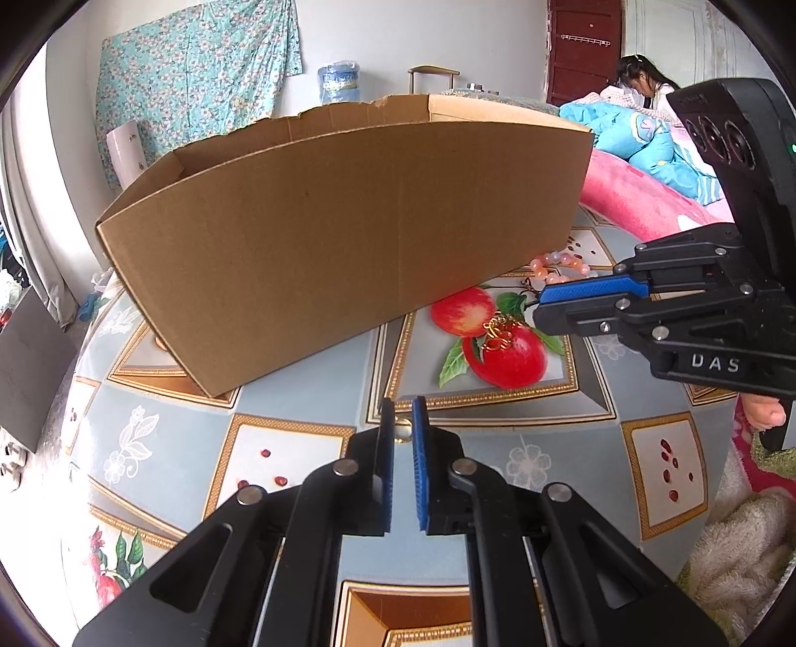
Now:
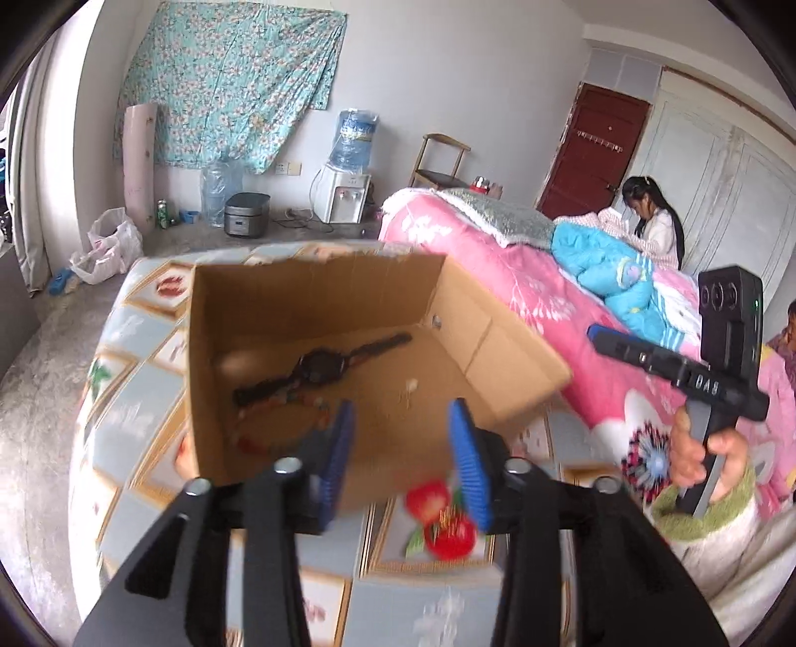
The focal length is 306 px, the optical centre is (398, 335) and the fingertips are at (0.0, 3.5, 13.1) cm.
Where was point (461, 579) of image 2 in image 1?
[535, 416]
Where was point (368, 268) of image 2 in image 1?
[347, 115]
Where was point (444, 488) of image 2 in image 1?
[483, 292]
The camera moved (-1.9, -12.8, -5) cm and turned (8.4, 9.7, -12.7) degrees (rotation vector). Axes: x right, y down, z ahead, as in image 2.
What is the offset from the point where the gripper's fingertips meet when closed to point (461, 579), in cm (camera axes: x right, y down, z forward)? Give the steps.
Match in image 1: (535, 416)
Lens distortion: too large to triangulate
Depth by eye ≈ 18.7 cm
Right of the camera ≈ 5.0 cm
Down from the camera ≈ 19.8 cm
Offset = (right, down, depth) - fingertips = (5.0, 19.8, 18.7) - (0.0, 3.5, 13.1) = (5.0, 16.3, 5.6) cm
Between the fingers? no
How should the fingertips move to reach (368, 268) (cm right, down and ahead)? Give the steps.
Match in image 1: (347, 115)
Lens distortion: too large to triangulate
Depth by eye ≈ 32.9 cm
Right of the camera ≈ -3.3 cm
Down from the camera ≈ -7.4 cm
Offset = (right, down, depth) - fingertips = (-3.3, -7.4, 32.9) - (0.0, 3.5, 13.1) = (-3.3, -10.9, 19.8) cm
Between the fingers? no
